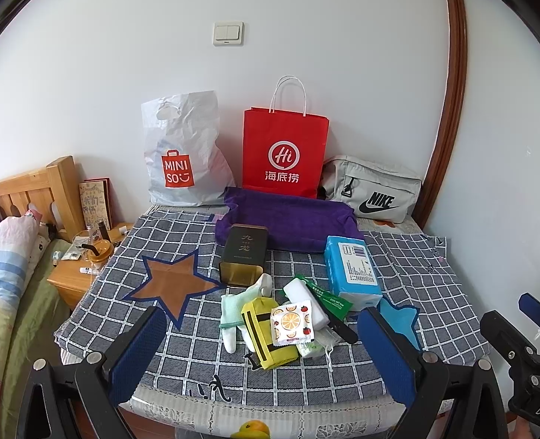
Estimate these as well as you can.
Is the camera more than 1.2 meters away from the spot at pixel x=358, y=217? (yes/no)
no

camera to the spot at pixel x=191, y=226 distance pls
The camera is separated from the spot at pixel x=191, y=226 by 0.562 meters.

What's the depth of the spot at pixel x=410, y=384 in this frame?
The picture puts the spot at pixel x=410, y=384 at a depth of 0.053 meters.

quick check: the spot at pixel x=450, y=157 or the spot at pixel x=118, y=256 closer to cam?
The nearer to the camera, of the spot at pixel x=450, y=157 and the spot at pixel x=118, y=256, is the spot at pixel x=118, y=256.

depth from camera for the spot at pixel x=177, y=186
The camera's distance to the spot at pixel x=177, y=186 comes out to 0.574 meters.

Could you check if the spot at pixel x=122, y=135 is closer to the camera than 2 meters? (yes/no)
yes

